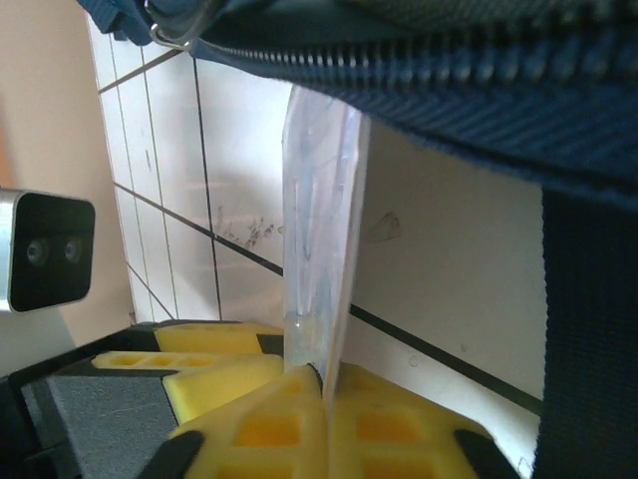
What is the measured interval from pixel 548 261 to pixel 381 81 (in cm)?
4.6

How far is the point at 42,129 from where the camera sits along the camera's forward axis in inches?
17.28

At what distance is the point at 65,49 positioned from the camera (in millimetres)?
429

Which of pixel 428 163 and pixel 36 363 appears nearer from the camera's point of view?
pixel 428 163

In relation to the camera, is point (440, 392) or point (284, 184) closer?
point (440, 392)

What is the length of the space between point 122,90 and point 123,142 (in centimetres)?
5.5

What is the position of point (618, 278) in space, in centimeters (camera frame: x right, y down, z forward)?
(4.9, 0.6, 6.3)

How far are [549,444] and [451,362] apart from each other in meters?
0.027

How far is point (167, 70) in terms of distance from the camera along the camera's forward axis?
0.762ft

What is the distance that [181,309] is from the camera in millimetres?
314

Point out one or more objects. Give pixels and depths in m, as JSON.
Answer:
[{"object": "dark bag strap", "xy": [588, 330], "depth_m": 0.069}]

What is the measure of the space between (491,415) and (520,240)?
43 mm

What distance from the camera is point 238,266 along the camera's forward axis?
0.658 ft

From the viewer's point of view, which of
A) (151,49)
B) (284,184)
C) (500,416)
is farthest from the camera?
(151,49)

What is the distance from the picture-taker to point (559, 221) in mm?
69

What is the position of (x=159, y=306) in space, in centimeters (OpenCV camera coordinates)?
(-15.7, 6.2, 38.7)

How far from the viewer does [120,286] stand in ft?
1.698

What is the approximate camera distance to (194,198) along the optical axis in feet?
0.771
